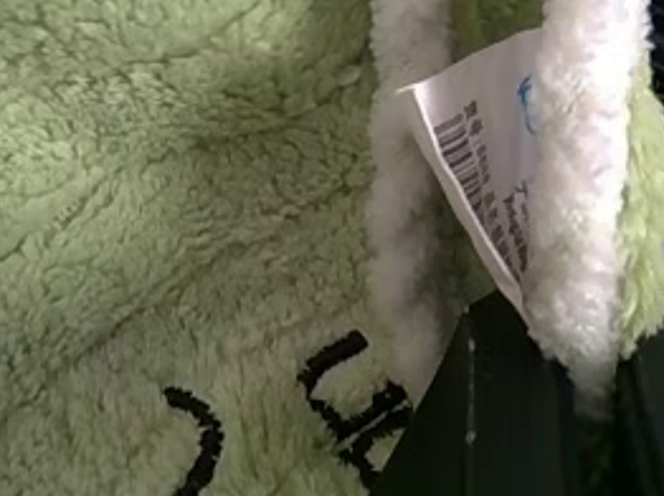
Of the spot at (198, 287) and the spot at (568, 423), the shallower in depth is the spot at (568, 423).
The distance from the camera to the spot at (67, 446) exceeds that to the spot at (566, 137) by 4.4cm.
In camera coordinates, the spot at (72, 307) has a depth of 11.1cm.
